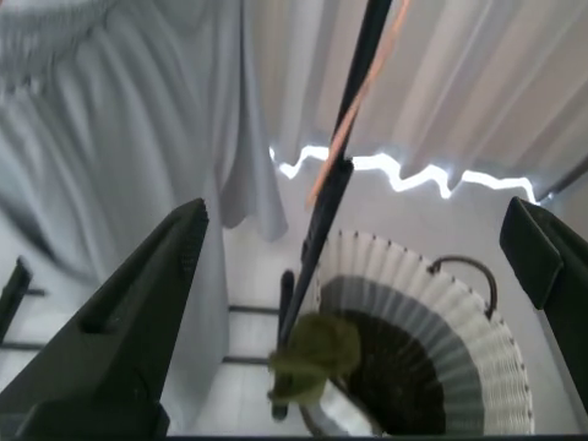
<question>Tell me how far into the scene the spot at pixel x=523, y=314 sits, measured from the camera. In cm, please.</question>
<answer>The z-distance from the camera to the spot at pixel x=523, y=314 is 121.9 centimetres.</answer>
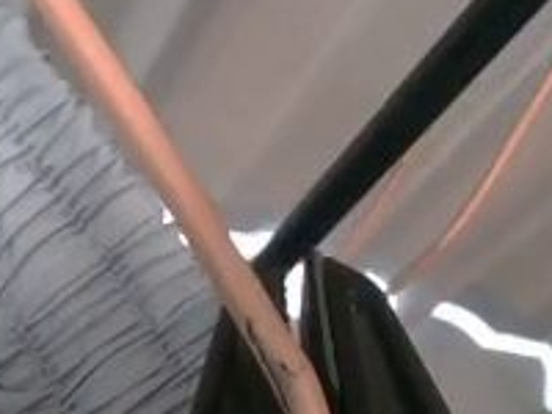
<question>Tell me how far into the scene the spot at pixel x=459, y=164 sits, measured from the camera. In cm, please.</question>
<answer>The z-distance from the camera to the spot at pixel x=459, y=164 is 130.6 centimetres.</answer>
